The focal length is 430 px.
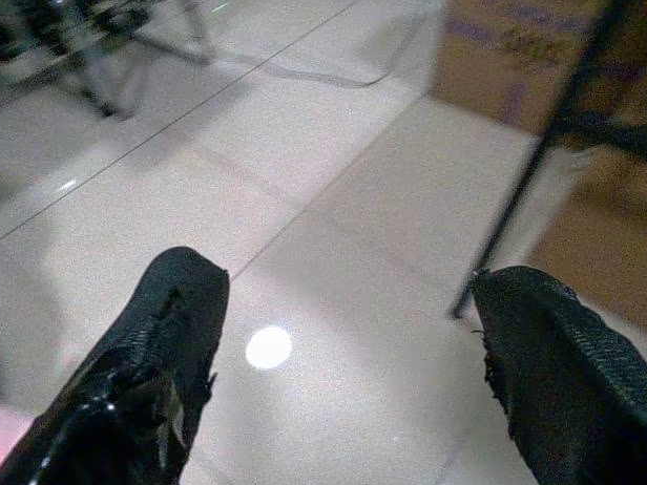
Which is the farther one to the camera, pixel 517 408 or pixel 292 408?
pixel 292 408

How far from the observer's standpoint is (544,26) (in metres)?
0.991

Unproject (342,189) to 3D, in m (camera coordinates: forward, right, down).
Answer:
(1.077, 0.048, -0.133)

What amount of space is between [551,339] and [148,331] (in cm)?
6.5

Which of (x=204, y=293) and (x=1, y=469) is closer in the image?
(x=1, y=469)

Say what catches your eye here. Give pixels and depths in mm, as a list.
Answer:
- black table leg [541,149]: 590 mm

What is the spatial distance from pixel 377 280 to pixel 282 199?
32.4 centimetres

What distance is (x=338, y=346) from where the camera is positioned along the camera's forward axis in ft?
2.756

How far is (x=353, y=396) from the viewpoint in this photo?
790mm

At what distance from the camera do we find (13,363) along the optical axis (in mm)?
847

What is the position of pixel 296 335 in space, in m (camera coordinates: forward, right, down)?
(0.856, -0.054, 0.186)

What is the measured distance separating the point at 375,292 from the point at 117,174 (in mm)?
770

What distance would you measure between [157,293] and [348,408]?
0.766 m

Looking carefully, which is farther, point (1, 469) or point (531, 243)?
point (531, 243)

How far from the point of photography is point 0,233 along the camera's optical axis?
1.043 m

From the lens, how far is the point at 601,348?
0.065 meters

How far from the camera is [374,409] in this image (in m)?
0.776

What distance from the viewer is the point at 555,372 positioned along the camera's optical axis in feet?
0.232
